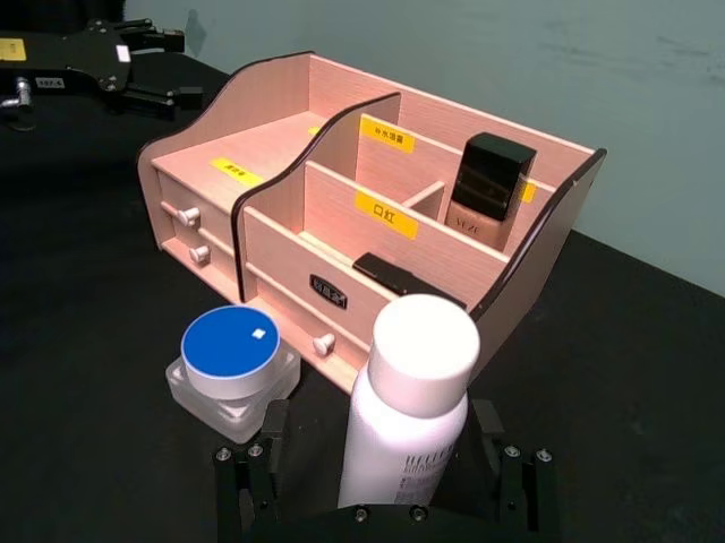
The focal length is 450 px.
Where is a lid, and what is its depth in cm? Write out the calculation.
Position in the image: (424, 353)
Opposite edges: (402, 412), (440, 297)
Size in the image = sqrt((440 - 402)**2 + (412 - 297)**2) = 121 px
Physical size ~ 4.0 cm
Distance from the camera = focal length * physical size / size in the image = 450 * 4.0 / 121 = 14.9 cm
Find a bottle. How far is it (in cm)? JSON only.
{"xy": [409, 402], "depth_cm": 14.0}
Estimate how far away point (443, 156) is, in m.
0.310
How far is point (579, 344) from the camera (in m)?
0.346
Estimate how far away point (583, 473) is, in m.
0.265
